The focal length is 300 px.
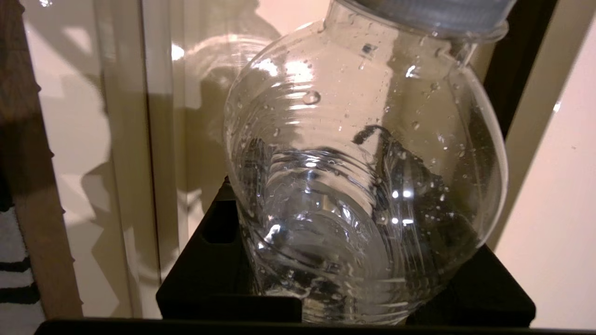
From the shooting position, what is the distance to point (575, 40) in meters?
0.123

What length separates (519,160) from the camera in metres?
0.150

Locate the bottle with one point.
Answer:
(353, 153)
